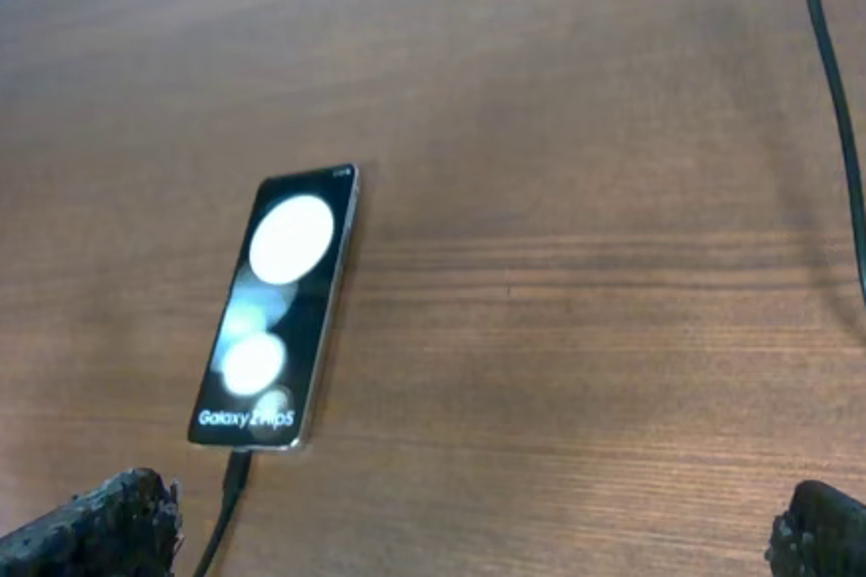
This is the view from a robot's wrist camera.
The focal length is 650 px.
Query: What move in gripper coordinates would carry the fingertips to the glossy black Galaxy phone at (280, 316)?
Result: left 10.9 centimeters, then down 9.3 centimeters, then forward 23.0 centimeters
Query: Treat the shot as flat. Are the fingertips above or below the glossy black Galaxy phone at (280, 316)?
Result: below
